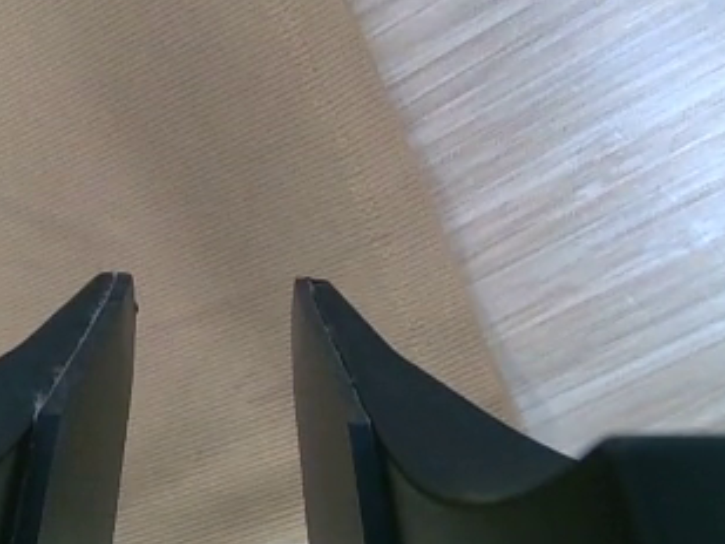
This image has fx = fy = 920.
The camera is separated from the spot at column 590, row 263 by 23.0 cm.
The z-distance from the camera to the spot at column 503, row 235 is 23.0 cm.
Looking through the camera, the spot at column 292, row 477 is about 24.8 cm away.
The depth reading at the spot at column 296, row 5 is 21.8 cm.
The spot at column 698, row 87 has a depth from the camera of 21.9 cm.
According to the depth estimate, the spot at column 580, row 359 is 23.6 cm from the camera.
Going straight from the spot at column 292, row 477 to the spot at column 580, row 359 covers 8.0 cm.
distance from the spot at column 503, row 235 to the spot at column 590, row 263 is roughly 2.1 cm
